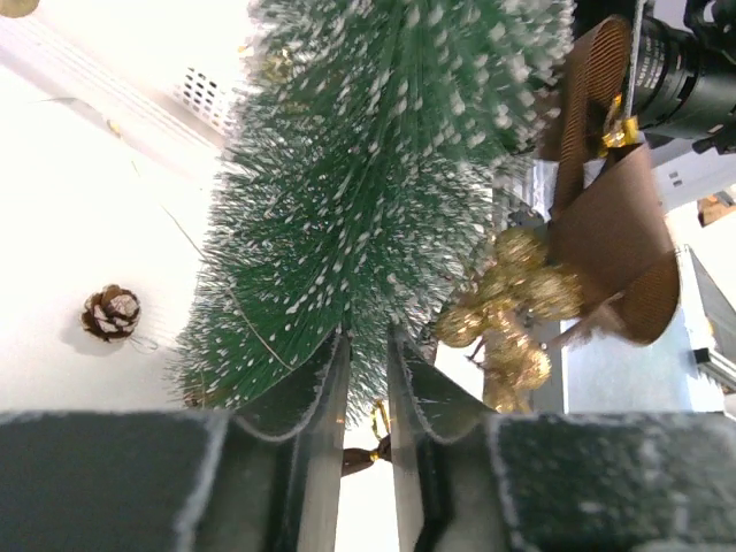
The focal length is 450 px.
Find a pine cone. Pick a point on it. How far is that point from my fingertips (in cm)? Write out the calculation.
Where the fingertips would meet: at (366, 333), depth ≈ 14.9 cm
Pine cone: at (110, 314), depth ≈ 31.5 cm
Forward = object depth − fingertip depth = 31.5 − 14.9 = 16.6 cm
Right of the fingertips ≈ -18.2 cm
Down from the fingertips ≈ 0.7 cm
Total distance = √(forward² + right² + down²) = √(16.6² + (-18.2)² + 0.7²) = 24.6 cm
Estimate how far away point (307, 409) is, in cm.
8.0
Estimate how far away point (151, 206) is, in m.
0.38
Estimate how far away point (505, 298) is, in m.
0.18
